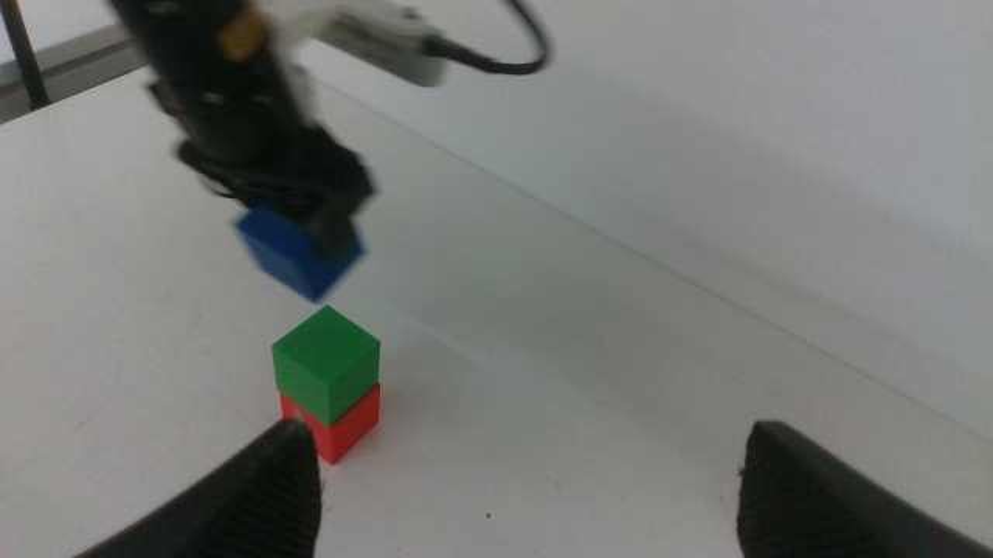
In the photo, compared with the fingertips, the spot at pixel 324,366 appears higher.
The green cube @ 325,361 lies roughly 35.9 centimeters from the fingertips.
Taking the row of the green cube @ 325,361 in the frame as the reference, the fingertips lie below it.
